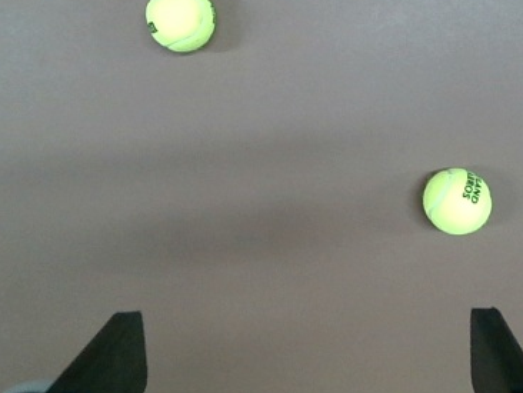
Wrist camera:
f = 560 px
How far forward must the end effector still travel before its fingertips come level with the tennis ball at pixel (457, 195)? Reply in plain English. The fingertips would come level with the tennis ball at pixel (457, 195) after a forward move of 372 millimetres.
Give me the side offset to the tennis ball at pixel (457, 195), measured from the fingertips. Reply in plain English. Laterally, the tennis ball at pixel (457, 195) lies away from the gripper tips by 125 millimetres to the right.
